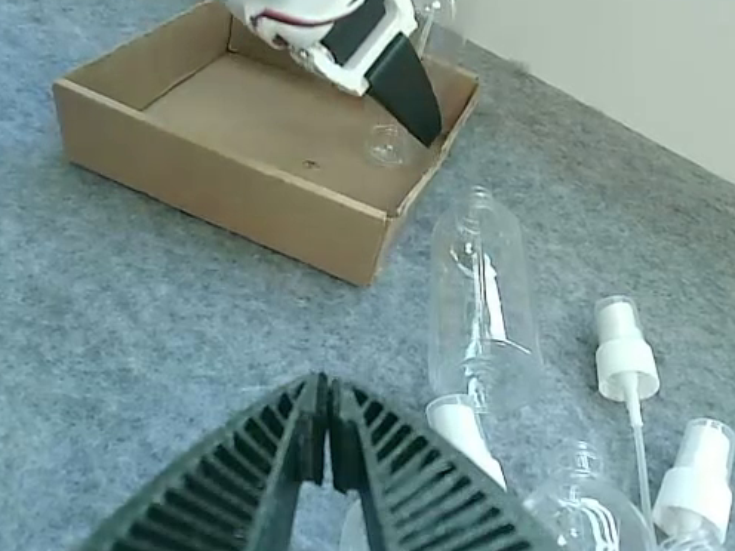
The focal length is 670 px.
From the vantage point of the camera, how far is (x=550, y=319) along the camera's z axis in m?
0.30

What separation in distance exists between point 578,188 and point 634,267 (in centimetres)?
6.4

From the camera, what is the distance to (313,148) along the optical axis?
0.35 metres

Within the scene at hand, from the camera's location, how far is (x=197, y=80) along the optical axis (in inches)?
14.75

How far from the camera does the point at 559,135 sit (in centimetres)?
41.8

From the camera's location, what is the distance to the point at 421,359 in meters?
0.27

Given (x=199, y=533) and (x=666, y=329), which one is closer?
(x=199, y=533)

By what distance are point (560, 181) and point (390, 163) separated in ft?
0.34

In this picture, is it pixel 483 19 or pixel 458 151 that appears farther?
pixel 483 19

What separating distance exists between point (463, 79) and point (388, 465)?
295 mm

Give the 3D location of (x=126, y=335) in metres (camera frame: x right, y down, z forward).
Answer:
(-0.087, 0.022, 0.245)

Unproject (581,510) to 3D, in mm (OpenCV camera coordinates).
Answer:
(74, 81, 231)

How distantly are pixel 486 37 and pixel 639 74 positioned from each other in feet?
0.38

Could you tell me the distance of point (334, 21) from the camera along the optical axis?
0.24 metres

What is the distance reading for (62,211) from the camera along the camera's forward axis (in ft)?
0.93

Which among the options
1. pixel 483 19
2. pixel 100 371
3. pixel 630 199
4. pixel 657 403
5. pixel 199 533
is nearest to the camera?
pixel 199 533

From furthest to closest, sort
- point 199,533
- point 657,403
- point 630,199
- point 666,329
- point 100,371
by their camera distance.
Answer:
point 630,199 → point 666,329 → point 657,403 → point 100,371 → point 199,533

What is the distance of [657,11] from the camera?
16.02 inches

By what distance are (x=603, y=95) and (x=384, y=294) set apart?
0.845ft

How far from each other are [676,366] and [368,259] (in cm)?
14.4

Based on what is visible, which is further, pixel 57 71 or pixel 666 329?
pixel 57 71

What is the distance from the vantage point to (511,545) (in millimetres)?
85

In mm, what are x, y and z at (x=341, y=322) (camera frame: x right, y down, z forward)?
(-10, 19, 271)
